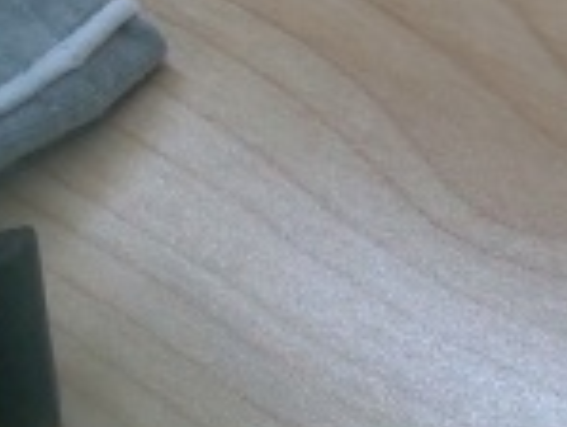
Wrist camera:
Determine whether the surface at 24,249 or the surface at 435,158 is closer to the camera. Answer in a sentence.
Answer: That's the surface at 24,249.
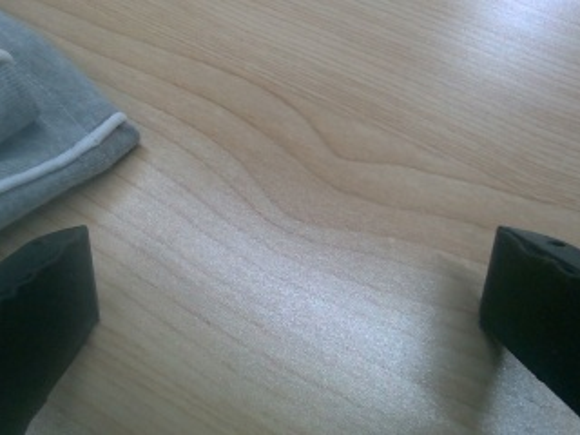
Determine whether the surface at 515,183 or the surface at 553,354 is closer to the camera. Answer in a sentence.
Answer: That's the surface at 553,354.
